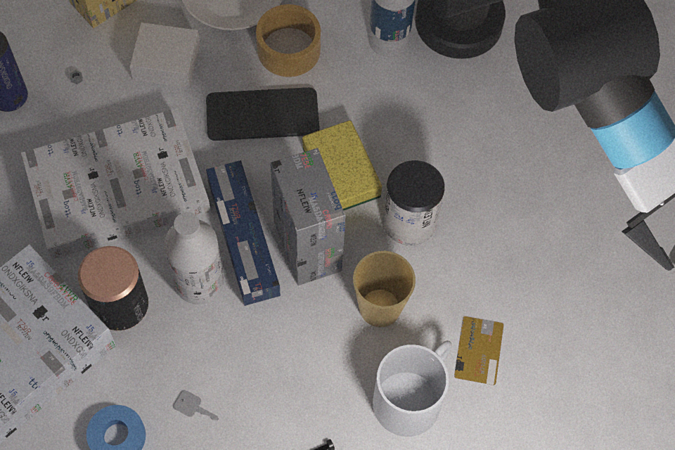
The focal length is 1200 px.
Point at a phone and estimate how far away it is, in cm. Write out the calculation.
Pixel: (261, 114)
Opposite edges: (207, 116), (317, 111)
Apparent size = √((317 − 207)² + (116 − 111)²) = 110 px
True size ≈ 15.5 cm
Depth = focal length × true size ÷ apparent size = 1200 × 15.5 ÷ 110 = 169.1 cm
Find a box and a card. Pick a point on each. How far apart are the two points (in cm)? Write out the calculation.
Box: at (243, 233), depth ≈ 157.3 cm
Card: at (479, 350), depth ≈ 155.0 cm
Difference across the image ≈ 34.0 cm
Depth difference = 157.3 − 155.0 = 2.3 cm
Straight-line distance = √(difference across the image² + depth difference²) = √(34.0² + 2.3²) = 34.1 cm
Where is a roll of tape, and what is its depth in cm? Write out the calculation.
Pixel: (111, 419)
Opposite edges: (87, 427), (144, 427)
Apparent size = 144 − 87 = 57 px
True size ≈ 7.0 cm
Depth = focal length × true size ÷ apparent size = 1200 × 7.0 ÷ 57 = 147.4 cm
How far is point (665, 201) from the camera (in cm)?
122.5
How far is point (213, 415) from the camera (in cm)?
150.3
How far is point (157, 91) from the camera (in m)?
1.704
